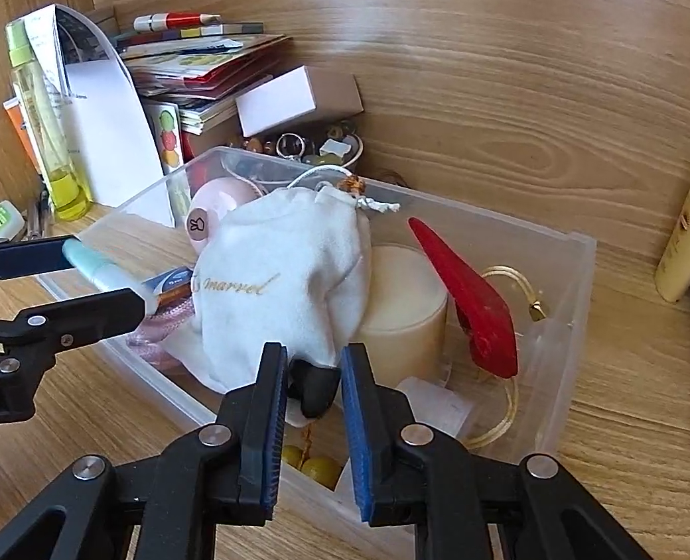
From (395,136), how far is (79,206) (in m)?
0.323

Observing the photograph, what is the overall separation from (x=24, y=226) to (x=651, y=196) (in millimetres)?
593

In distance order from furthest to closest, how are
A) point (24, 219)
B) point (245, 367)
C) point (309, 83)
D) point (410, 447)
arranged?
point (24, 219) > point (309, 83) > point (245, 367) > point (410, 447)

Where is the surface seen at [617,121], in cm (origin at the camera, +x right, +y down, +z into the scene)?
(20.0, -10.9, 23.2)

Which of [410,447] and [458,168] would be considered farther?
[458,168]

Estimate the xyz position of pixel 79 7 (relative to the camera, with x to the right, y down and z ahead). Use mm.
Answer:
(-322, -335, 342)

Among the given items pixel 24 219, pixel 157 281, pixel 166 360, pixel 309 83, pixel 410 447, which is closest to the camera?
pixel 410 447

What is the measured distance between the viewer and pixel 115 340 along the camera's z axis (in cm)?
14.6

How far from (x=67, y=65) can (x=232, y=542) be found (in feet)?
1.307

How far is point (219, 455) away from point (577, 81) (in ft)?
0.989

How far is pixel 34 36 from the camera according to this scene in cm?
22.7

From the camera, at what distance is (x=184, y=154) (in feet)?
0.974

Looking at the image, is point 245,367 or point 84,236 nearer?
point 245,367

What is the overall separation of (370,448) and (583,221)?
29.8cm

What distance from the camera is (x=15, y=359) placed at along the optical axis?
94 millimetres

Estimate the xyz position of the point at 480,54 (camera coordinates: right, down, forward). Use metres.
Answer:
(0.102, -0.161, 0.254)

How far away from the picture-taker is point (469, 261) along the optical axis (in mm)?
223

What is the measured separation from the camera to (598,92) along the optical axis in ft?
0.746

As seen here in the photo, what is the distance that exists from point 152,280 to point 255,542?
0.514ft

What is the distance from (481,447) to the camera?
0.176m

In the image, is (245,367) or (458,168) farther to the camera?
(458,168)

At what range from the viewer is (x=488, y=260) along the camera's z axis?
21.5cm

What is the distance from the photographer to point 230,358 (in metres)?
0.144
